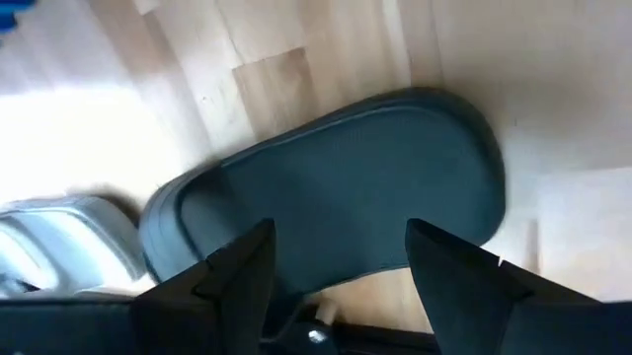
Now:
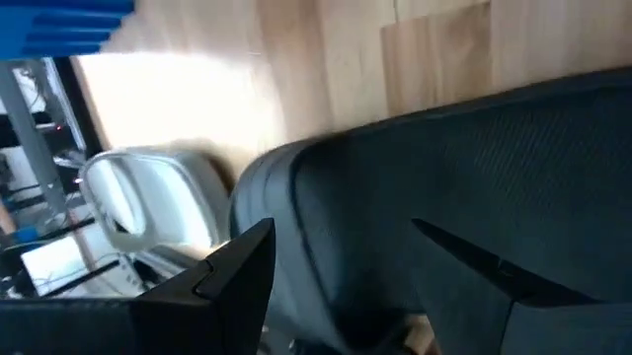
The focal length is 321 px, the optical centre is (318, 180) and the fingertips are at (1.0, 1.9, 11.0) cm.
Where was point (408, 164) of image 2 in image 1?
[273, 180]
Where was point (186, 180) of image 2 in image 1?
[89, 225]
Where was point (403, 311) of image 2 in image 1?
[302, 293]
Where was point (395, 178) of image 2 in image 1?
[267, 193]
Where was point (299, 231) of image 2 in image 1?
[193, 253]
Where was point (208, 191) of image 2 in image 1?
[116, 231]
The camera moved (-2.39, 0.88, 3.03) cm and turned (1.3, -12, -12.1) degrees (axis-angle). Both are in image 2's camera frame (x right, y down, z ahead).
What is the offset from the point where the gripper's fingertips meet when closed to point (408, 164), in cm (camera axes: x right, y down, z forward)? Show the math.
Match in image 1: (273, 180)
Lens distortion: small
Without the rotation = (273, 180) rotated by (-1.3, 12, 12.1) degrees = (340, 185)
Parallax in x = 340 − 408 = -68 px
Pixels from centre = 340 − 318 = 22 px
Depth = (focal length × move right − pixels from centre × move ahead) / parallax = (321 × (-2.39) − 22 × 3.03) / (-68) = (-767.19 − 66.66) / (-68) = -833.85 / (-68) = 12.3 cm
Right of the camera = (x − centre x) × depth / focal length = (408 − 318) × 12.3 / 321 = 3.4 cm
Down from the camera = (y − centre y) × depth / focal length = (164 − 180) × 12.3 / 321 = -0.6 cm
Offset = (right, down, depth) − fingertips = (3.4, -0.6, 12.3) − (1.0, 1.9, 11.0) = (2.4, -2.5, 1.3) cm
Would closing now pinch that exact spot? no
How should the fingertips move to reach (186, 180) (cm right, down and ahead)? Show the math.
Match in image 1: (89, 225)
Lens distortion: small, but the point shifts too little to triangulate reliably
Estimated depth ≈ 22.1 cm
Right of the camera = (x − centre x) × depth / focal length = (186 − 318) × 22.1 / 321 = -9.1 cm
Down from the camera = (y − centre y) × depth / focal length = (180 − 180) × 22.1 / 321 = 0.0 cm
Offset = (right, down, depth) − fingertips = (-9.1, 0.0, 22.1) − (1.0, 1.9, 11.0) = (-10.1, -1.9, 11.1) cm
Would closing now pinch that exact spot? no
